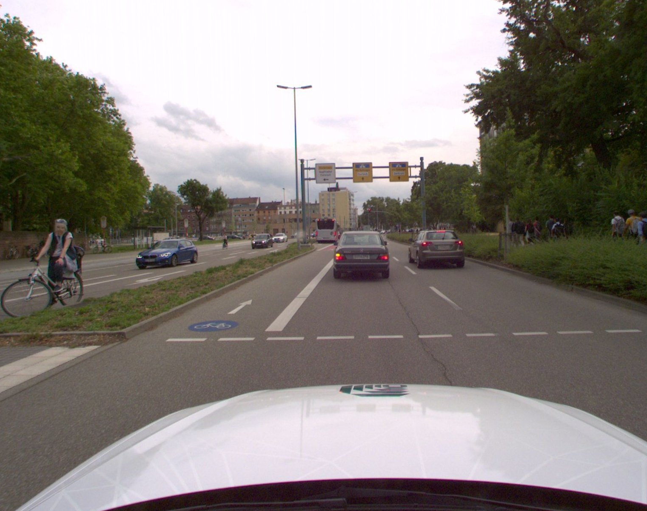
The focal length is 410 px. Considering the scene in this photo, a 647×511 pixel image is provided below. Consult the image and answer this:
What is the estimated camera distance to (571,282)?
9227 millimetres

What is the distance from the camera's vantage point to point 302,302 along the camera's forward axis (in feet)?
28.5

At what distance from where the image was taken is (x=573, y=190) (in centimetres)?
2070

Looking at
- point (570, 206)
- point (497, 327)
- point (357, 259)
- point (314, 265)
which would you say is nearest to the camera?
point (497, 327)

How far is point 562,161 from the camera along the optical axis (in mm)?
26093

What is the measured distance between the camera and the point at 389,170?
3572 centimetres

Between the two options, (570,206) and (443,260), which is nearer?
(443,260)

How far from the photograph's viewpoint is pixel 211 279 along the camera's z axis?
40.5 feet

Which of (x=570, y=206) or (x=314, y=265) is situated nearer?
(x=314, y=265)

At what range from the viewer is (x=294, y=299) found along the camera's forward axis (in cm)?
894

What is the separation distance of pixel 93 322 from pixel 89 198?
125 ft

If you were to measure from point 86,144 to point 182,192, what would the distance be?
130ft

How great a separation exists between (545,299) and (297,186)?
2473 cm

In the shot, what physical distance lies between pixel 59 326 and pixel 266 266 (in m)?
9.40

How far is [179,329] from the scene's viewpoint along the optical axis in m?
6.63

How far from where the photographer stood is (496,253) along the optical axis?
1575 cm

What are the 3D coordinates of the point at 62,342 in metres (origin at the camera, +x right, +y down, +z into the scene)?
(-3.40, 1.11, 5.96)

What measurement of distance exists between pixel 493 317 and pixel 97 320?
6.26 m

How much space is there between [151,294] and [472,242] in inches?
549

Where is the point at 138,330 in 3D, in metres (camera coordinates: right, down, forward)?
(-2.64, 1.06, 6.43)

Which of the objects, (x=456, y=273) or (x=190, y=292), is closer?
(x=190, y=292)

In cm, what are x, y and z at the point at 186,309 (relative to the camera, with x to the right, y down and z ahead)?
(-249, 97, 809)

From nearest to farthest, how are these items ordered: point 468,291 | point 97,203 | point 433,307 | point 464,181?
point 433,307
point 468,291
point 97,203
point 464,181
